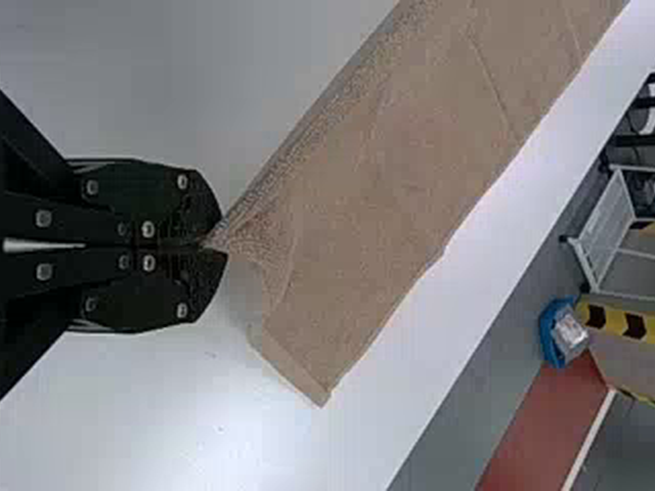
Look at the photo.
Question: What's the camera's distance to the surface at [559, 389]?
A: 227.8 centimetres
B: 427.0 centimetres
Answer: A: 227.8 centimetres

Question: What's the camera's distance to the surface at [361, 201]?
A: 21.0 centimetres
B: 40.8 centimetres
C: 79.1 centimetres
D: 153.3 centimetres
Answer: B: 40.8 centimetres

Question: What's the camera's distance to the surface at [633, 66]?
A: 18.4 centimetres
B: 68.3 centimetres
C: 28.5 centimetres
D: 44.1 centimetres
Answer: B: 68.3 centimetres

Question: What's the camera's distance to the surface at [62, 348]?
A: 62.7 centimetres
B: 30.5 centimetres
C: 7.2 centimetres
D: 14.8 centimetres
Answer: B: 30.5 centimetres

Question: What's the camera's distance to the surface at [623, 119]?
A: 222.9 centimetres
B: 156.9 centimetres
Answer: A: 222.9 centimetres

Question: What's the camera's distance to the surface at [248, 111]?
A: 68.6 centimetres
B: 18.6 centimetres
C: 131.7 centimetres
D: 35.8 centimetres
Answer: D: 35.8 centimetres

